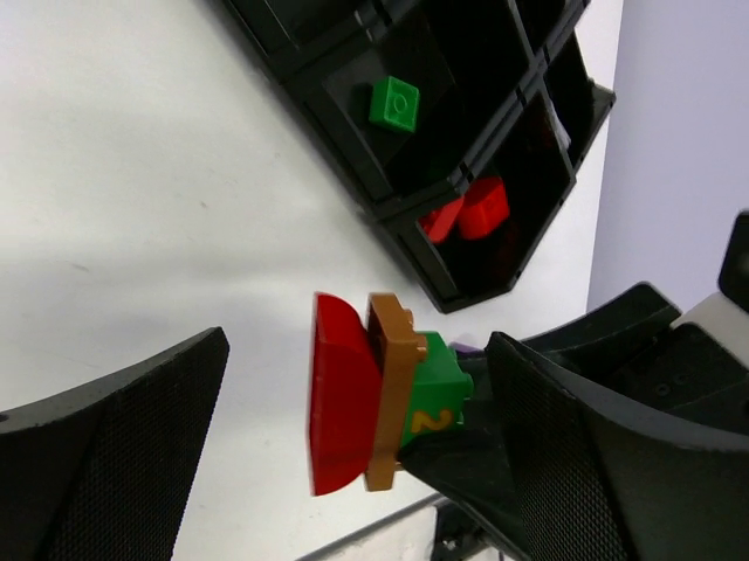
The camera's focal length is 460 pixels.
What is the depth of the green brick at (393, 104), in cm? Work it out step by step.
True size ~ 3.7 cm
Endpoints: (391, 128), (397, 80)
Size in pixels = sqrt((397 - 391)**2 + (128 - 80)**2) = 48 px
Distance from the camera = focal length * true size / size in pixels = 460 * 3.7 / 48 = 35.5 cm
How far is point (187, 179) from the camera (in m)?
0.278
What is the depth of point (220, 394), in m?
0.310
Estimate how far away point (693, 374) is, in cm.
16.8
